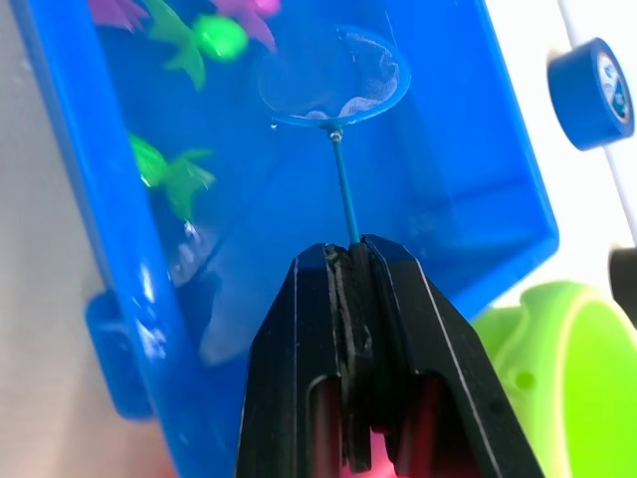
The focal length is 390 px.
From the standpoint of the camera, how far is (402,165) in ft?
0.76

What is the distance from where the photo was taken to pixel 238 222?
15.7 centimetres

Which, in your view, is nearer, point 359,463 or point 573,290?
point 359,463

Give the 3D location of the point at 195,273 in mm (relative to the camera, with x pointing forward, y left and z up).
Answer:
(146, 46, -15)

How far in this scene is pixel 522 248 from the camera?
0.659ft

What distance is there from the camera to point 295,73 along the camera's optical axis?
17.3 centimetres

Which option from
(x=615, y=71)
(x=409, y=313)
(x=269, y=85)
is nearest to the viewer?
(x=409, y=313)

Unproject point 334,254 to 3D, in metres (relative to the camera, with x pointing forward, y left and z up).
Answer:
(0.082, -0.003, -0.004)

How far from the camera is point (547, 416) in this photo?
140 millimetres

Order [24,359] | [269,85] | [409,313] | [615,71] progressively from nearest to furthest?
[409,313], [24,359], [269,85], [615,71]

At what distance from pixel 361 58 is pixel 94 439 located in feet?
0.60

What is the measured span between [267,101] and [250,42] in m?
0.04

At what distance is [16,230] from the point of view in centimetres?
12.6

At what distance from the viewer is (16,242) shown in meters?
0.12

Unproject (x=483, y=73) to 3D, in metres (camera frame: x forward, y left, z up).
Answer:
(0.215, -0.090, 0.089)

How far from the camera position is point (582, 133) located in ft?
1.45

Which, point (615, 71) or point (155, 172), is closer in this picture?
point (155, 172)

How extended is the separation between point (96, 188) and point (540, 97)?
46.8cm

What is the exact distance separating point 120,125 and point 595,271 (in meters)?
0.47

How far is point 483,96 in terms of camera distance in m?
0.22

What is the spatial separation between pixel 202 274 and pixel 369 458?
3.99 inches

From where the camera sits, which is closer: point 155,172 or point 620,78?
point 155,172

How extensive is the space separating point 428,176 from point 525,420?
0.462 ft
